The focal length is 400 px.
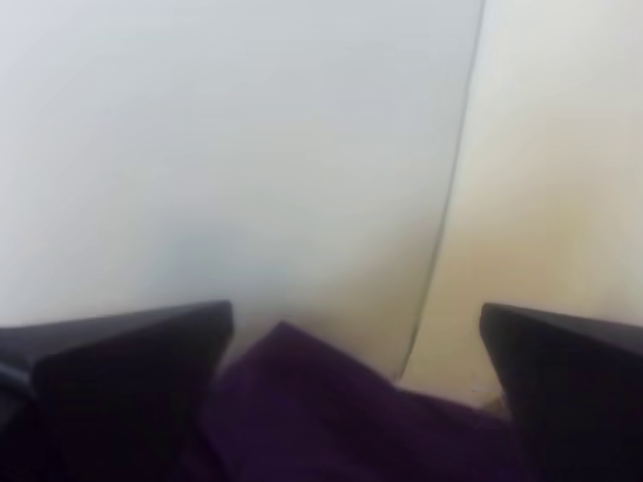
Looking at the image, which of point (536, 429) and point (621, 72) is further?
point (621, 72)

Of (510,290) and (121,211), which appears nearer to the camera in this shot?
(121,211)

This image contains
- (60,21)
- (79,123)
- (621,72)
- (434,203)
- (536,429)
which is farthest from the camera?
(434,203)

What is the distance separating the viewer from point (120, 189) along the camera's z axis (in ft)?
1.297

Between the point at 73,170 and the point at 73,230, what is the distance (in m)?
0.071

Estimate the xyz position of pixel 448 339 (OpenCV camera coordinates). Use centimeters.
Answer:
(24.2, 19.4, 73.7)

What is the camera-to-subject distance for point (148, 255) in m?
0.449

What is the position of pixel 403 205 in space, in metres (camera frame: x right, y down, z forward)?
(0.119, -0.051, 0.582)

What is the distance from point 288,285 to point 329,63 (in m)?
0.302

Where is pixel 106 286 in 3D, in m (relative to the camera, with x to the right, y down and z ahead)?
(-0.264, 0.060, 0.442)

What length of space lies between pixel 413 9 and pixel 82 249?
19.04 inches

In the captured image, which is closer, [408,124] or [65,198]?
[65,198]

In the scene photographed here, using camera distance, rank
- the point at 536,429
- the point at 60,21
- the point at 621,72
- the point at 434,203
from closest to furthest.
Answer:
the point at 536,429, the point at 60,21, the point at 621,72, the point at 434,203

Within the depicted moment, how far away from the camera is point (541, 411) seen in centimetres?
7.0

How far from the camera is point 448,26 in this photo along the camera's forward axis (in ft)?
1.485

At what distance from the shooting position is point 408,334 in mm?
766

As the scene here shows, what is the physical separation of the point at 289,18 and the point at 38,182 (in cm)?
31.9

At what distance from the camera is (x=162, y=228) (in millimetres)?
440

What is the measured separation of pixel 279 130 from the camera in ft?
1.444

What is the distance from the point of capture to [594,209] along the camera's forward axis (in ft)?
1.593

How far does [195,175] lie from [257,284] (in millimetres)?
181

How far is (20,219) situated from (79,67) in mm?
180

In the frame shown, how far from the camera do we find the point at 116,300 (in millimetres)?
458
